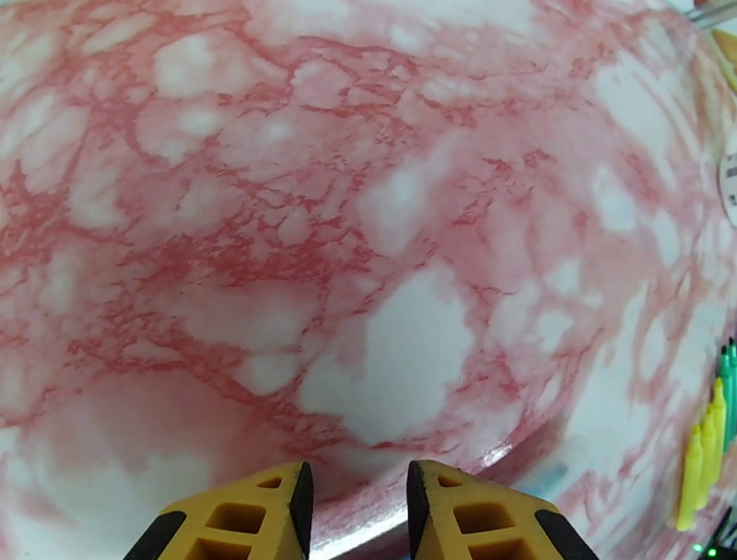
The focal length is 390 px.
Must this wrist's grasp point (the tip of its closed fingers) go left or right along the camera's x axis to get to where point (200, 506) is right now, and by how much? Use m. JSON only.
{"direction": "left", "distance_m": 0.035}

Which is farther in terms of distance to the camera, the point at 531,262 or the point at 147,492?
the point at 531,262

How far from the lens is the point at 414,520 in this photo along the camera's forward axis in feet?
0.265

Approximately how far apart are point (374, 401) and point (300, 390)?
19 millimetres

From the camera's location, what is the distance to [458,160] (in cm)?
10.6

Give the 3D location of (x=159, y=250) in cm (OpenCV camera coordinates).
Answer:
(-4.7, -0.8, 8.1)

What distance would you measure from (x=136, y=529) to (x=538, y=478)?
0.133 metres

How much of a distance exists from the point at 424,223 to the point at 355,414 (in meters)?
0.053

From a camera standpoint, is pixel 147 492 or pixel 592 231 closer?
pixel 147 492

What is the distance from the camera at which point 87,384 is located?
75 millimetres

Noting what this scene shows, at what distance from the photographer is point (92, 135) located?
7.5 centimetres

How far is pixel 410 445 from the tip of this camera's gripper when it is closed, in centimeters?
1.6

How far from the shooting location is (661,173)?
0.490ft

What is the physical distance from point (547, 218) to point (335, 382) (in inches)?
3.36

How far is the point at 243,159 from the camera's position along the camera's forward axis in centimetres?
8.8

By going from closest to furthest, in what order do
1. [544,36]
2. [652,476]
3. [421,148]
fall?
[421,148] → [544,36] → [652,476]

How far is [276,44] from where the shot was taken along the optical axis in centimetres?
9.0

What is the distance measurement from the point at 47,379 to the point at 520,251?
13.9cm

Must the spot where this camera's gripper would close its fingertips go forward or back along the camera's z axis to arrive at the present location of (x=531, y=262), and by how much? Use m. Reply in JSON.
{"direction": "forward", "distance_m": 0.024}

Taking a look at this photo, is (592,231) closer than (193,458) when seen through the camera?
No

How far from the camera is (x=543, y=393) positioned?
0.116 metres

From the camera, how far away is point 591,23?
5.44 inches

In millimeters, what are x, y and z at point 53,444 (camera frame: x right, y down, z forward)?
(-81, 42, 70)

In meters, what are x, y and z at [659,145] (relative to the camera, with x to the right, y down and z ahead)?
(0.162, -0.076, 0.151)

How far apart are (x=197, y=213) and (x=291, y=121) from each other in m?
0.033

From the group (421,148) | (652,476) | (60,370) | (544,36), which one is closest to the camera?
(60,370)

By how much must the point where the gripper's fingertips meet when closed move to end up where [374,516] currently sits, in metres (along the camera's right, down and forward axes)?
(0.002, 0.018, 0.007)
